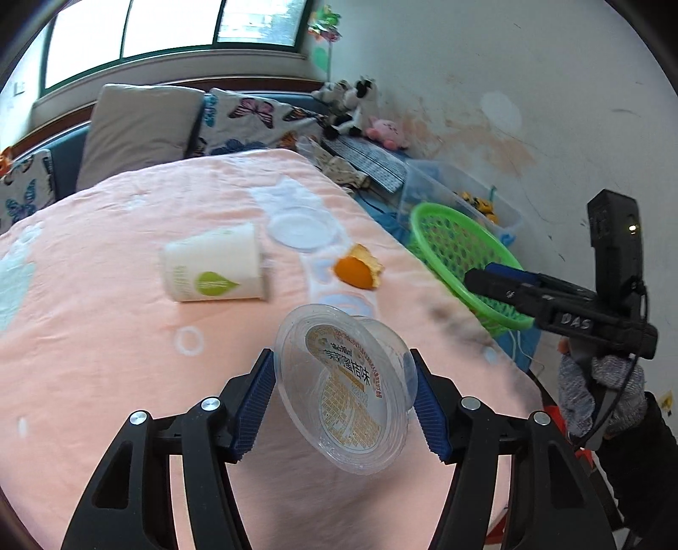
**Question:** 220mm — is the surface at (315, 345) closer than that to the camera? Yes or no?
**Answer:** Yes

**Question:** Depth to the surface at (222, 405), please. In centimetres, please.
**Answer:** 7.2cm

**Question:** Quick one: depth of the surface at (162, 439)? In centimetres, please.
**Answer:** 5.8cm

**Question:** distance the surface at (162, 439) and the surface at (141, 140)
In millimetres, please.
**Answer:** 1107mm

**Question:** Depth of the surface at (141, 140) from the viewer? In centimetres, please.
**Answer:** 66.3cm

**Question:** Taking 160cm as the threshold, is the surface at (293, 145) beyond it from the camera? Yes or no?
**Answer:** No

